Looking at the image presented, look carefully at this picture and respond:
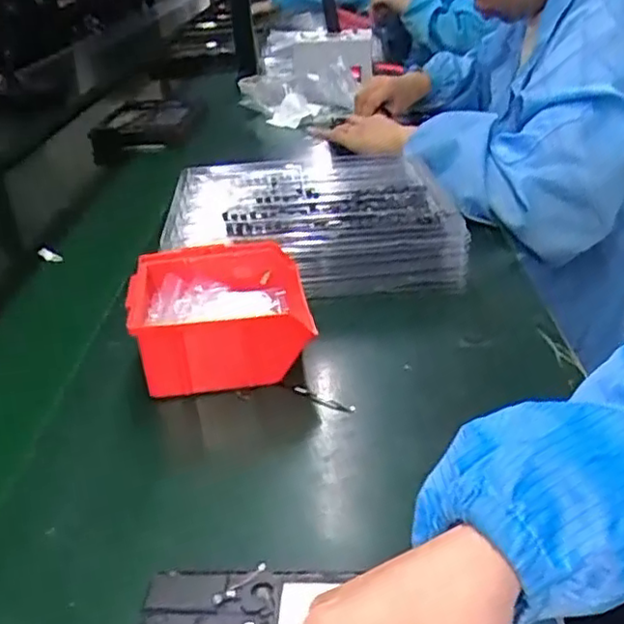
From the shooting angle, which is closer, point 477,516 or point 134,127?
point 477,516

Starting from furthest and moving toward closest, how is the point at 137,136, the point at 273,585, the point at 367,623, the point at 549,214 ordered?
the point at 137,136 > the point at 549,214 > the point at 273,585 > the point at 367,623

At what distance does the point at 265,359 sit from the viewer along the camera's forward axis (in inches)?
19.08

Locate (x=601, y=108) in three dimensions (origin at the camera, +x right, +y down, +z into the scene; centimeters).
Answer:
(30.3, -21.3, 69.1)

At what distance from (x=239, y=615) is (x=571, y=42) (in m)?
0.68

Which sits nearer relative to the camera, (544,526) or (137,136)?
(544,526)

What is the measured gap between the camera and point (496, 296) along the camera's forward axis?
73.9 cm

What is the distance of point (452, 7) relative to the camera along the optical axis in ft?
4.92

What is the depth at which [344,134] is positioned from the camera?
0.86 m

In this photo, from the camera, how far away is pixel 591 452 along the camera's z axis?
0.947 ft

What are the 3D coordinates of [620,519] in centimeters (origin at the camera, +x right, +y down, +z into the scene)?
(12.6, 8.5, 27.0)

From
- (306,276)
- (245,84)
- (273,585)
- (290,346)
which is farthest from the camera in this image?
(245,84)

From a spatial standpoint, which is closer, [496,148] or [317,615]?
[317,615]

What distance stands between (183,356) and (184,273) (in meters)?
0.10

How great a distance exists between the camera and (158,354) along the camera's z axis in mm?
475

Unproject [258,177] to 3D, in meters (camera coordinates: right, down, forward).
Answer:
(-0.060, -0.151, 0.741)

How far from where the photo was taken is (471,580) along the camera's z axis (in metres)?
0.25

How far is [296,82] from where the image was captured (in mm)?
1202

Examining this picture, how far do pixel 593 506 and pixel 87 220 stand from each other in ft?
3.02

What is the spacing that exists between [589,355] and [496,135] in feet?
1.19

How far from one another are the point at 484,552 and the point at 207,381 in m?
0.28

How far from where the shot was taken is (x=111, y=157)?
1.01 meters

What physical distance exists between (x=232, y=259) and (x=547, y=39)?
514 millimetres
